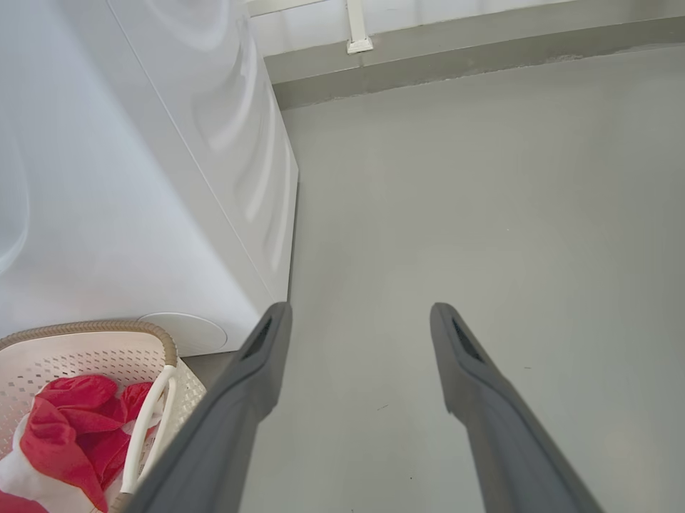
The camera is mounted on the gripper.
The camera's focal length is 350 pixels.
Does pixel x=254, y=257 appear closer to the camera than pixel x=179, y=397 in this picture? Yes or no? -> no
Depth of pixel x=416, y=334 from the viewer in cm? -> 48.8 cm
Which is farther away in this picture, pixel x=66, y=313 or pixel x=241, y=112? -> pixel x=241, y=112
Out of pixel x=574, y=144 and pixel x=98, y=331, which one is the farther away? -> pixel x=574, y=144
How much distance lies between pixel x=98, y=331 and pixel x=574, y=144, point to point in cm? -> 87.3 cm
